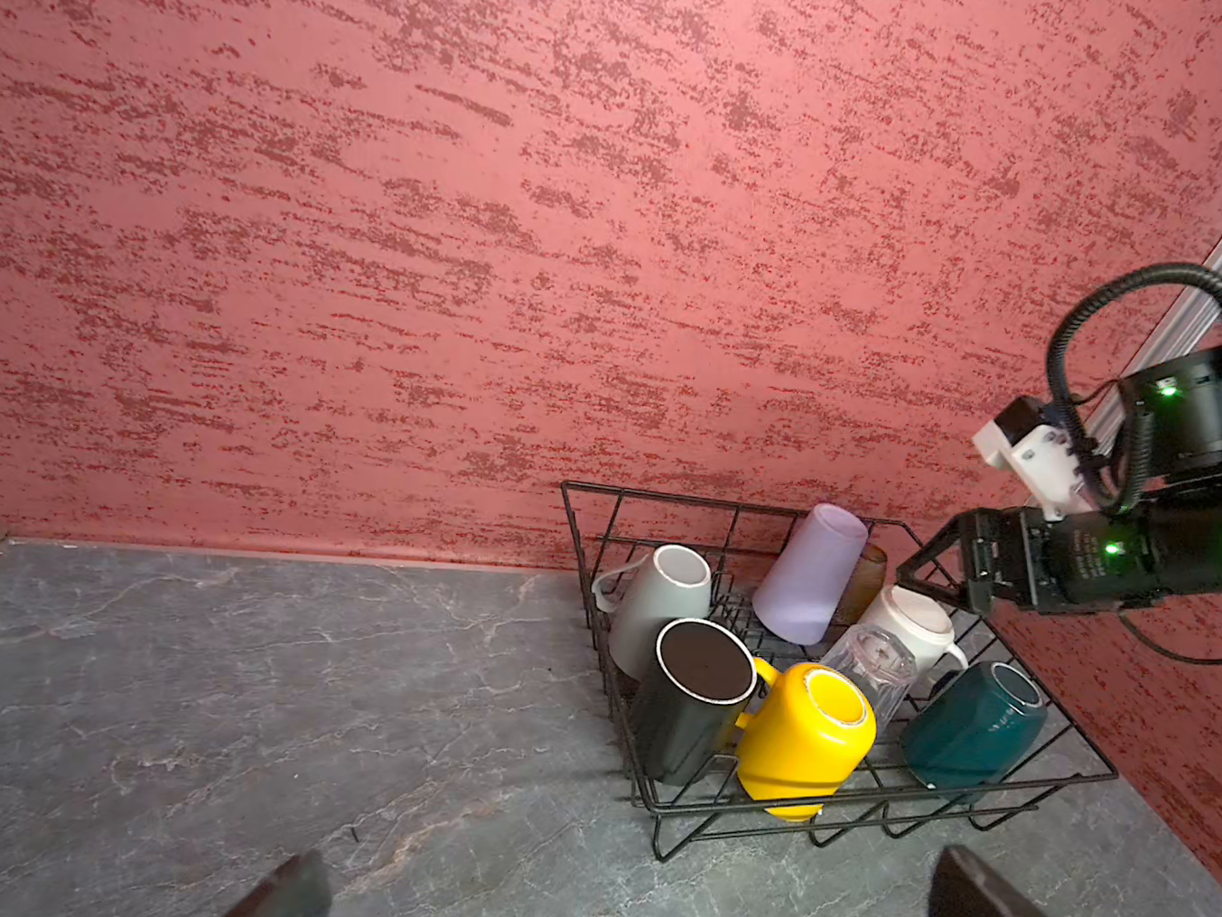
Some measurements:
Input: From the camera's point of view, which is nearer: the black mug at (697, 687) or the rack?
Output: The black mug, it seems.
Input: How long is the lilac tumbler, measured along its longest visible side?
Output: Roughly 144mm at its longest.
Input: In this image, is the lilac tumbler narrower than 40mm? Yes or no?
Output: no
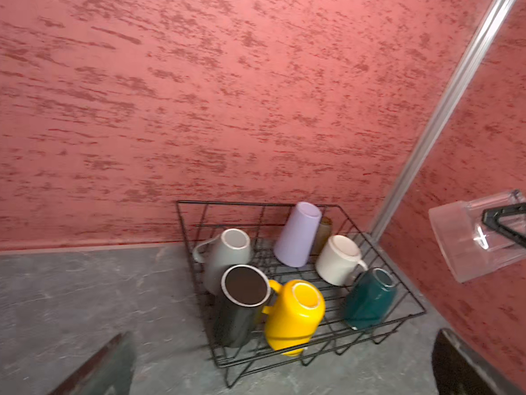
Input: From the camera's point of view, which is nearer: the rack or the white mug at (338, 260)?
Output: The white mug, it seems.
